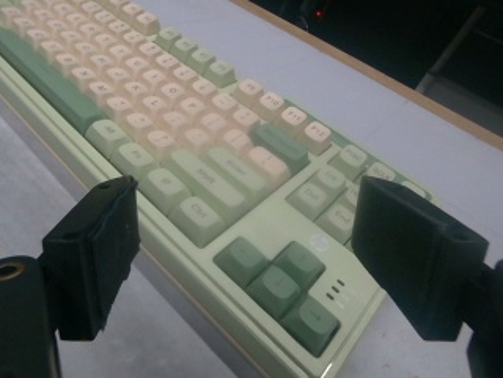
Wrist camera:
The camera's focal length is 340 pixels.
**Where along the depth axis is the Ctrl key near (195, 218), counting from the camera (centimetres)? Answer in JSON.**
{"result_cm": 15.6}

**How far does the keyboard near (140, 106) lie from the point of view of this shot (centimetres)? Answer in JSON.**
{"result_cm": 20.7}

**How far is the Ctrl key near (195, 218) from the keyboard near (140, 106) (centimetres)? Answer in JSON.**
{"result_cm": 9.0}

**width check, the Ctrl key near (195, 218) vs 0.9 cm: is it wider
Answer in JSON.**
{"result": true}

